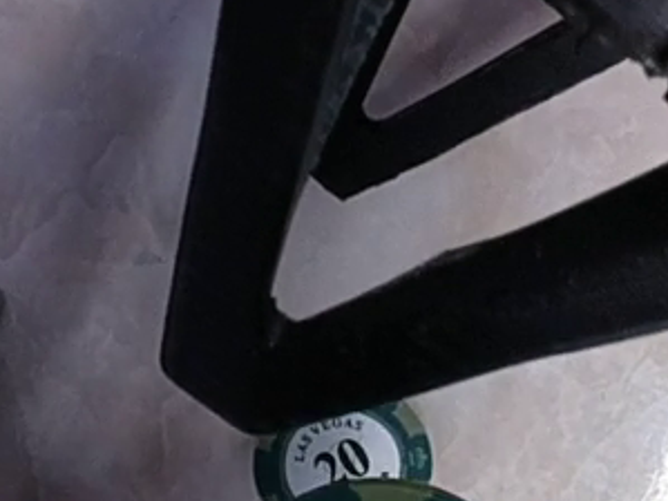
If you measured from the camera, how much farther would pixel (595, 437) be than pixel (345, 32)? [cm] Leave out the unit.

11

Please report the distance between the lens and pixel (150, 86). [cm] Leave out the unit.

19

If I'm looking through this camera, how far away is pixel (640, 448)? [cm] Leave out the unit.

17

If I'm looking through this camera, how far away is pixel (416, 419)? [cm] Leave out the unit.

17

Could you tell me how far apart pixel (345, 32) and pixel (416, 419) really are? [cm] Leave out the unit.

12

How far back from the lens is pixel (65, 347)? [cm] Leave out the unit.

19

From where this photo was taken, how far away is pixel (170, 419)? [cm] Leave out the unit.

18

